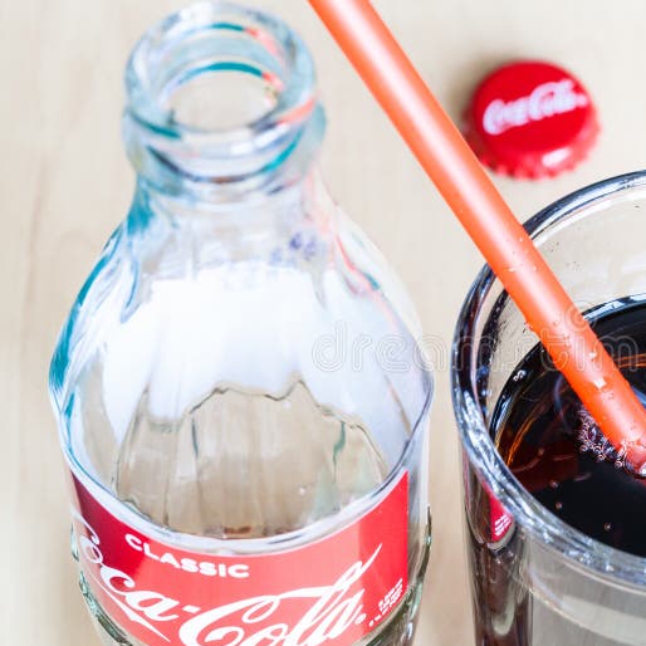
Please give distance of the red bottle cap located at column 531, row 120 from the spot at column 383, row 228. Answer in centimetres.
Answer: roughly 4.6 centimetres
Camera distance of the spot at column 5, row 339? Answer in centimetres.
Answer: I'd say 54.0 centimetres.
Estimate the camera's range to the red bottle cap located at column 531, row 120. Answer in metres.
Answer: Its depth is about 0.567 metres.
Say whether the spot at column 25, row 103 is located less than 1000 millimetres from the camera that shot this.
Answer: yes
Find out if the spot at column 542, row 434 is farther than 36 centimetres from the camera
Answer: yes
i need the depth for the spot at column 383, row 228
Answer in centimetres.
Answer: The spot at column 383, row 228 sits about 55.3 centimetres away.
